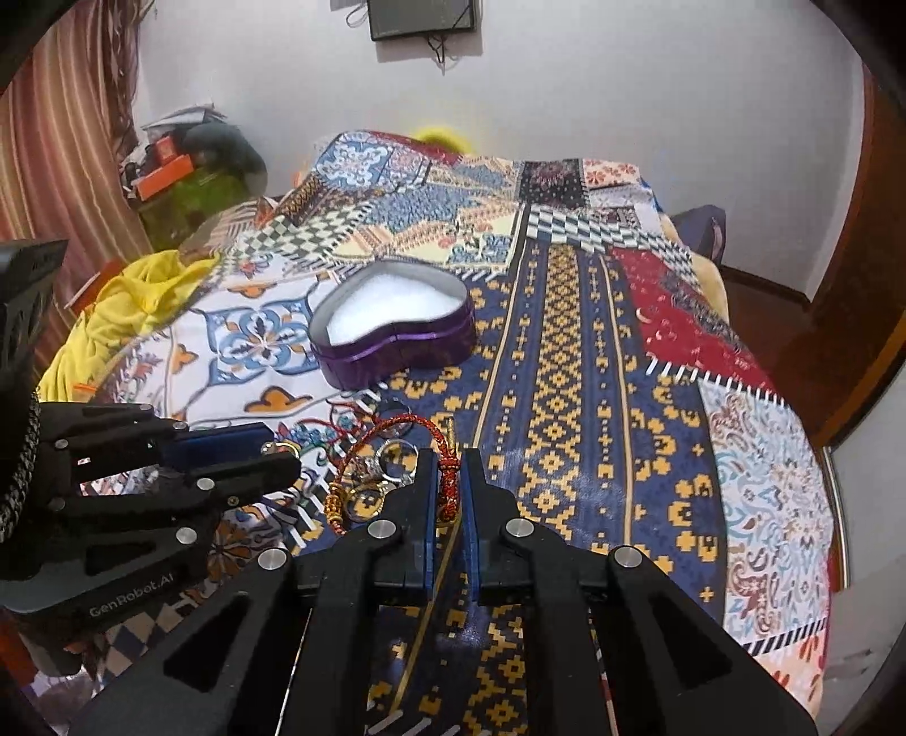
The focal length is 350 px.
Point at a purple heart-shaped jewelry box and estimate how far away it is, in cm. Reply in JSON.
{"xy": [413, 341], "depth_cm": 19.6}
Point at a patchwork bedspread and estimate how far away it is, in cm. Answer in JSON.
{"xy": [609, 399], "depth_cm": 16.8}
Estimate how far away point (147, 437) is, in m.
0.114
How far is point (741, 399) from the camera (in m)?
0.160
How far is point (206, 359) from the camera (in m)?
0.208
